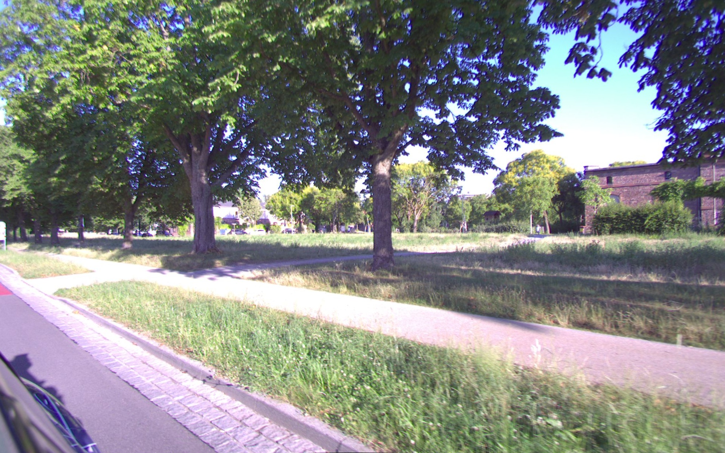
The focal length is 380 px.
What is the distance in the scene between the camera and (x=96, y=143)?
20798 millimetres

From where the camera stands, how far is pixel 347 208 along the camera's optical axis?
57.9 m

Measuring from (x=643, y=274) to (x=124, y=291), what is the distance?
1254 centimetres

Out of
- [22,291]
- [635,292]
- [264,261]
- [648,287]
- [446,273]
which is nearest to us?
[635,292]

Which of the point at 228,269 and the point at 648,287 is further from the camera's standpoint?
the point at 228,269

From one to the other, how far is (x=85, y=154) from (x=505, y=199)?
38506 mm

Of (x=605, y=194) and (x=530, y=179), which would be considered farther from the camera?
(x=530, y=179)

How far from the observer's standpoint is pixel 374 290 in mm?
8226

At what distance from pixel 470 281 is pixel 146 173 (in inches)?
857

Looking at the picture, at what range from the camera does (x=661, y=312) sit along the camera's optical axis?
5.46 metres

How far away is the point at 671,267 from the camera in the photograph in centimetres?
906

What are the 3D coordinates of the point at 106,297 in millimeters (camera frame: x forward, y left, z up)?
(8366, 5557, -1567)

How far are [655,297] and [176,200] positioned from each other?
23.3 meters

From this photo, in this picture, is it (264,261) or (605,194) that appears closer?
(264,261)

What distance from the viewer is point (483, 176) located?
1049 centimetres

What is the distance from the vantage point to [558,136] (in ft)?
23.6

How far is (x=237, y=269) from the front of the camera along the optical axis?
1394 centimetres

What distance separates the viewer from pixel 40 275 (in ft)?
45.5

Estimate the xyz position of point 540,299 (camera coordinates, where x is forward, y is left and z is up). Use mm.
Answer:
(6490, -3160, -1249)

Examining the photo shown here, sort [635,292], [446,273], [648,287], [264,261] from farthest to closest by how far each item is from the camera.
1. [264,261]
2. [446,273]
3. [648,287]
4. [635,292]

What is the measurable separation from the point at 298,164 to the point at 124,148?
1085 centimetres

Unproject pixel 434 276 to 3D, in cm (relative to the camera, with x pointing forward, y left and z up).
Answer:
(932, -192, -123)

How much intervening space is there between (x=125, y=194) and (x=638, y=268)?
23.2m
